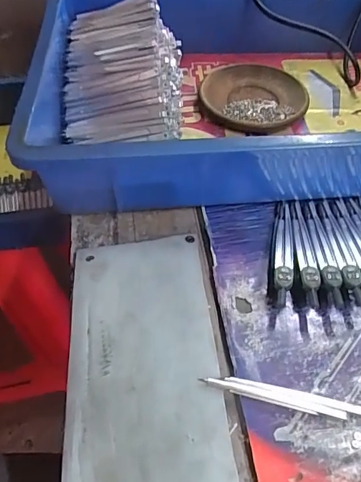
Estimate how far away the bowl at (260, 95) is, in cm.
47.6
